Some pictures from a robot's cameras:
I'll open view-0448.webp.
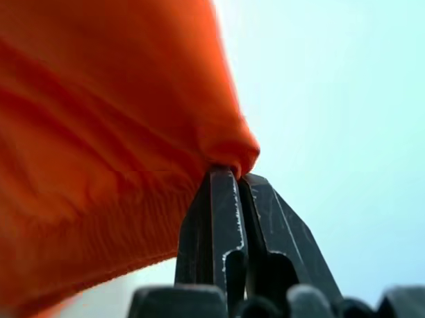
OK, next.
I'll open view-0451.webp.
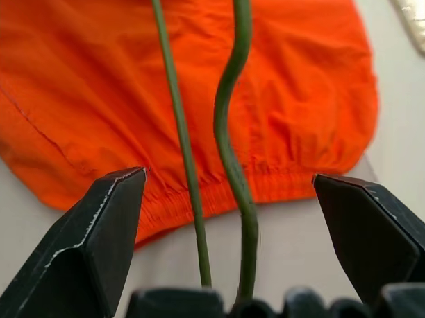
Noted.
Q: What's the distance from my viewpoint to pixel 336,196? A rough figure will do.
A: about 3 inches
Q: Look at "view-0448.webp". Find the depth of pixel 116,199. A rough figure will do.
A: about 4 inches
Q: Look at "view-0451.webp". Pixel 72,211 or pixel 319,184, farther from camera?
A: pixel 319,184
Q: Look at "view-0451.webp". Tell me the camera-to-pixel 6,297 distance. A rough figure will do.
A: about 2 inches
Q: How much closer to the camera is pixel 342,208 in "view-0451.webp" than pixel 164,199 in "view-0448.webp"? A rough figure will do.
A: 1 inch
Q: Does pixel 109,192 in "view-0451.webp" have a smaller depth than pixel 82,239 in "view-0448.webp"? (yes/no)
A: yes
